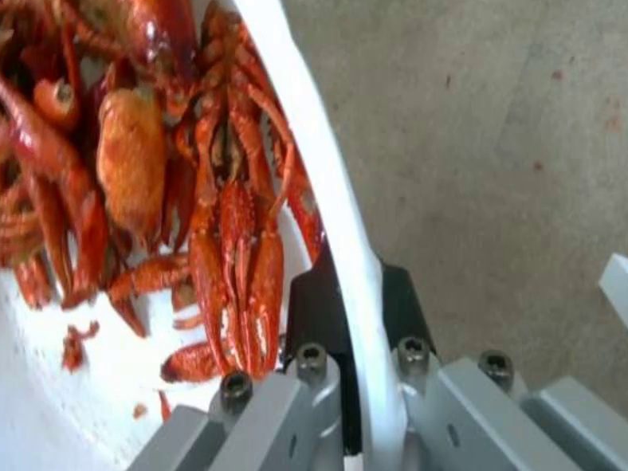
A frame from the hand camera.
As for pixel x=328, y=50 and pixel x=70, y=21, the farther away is pixel x=328, y=50.
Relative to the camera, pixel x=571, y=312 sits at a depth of 707 millimetres.
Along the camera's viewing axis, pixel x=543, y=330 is 721 millimetres out.
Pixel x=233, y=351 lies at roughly 159 millimetres from the camera.
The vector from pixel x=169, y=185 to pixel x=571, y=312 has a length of 773 millimetres.
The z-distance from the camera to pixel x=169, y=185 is 155 millimetres.
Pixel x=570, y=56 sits 635 millimetres from the camera.
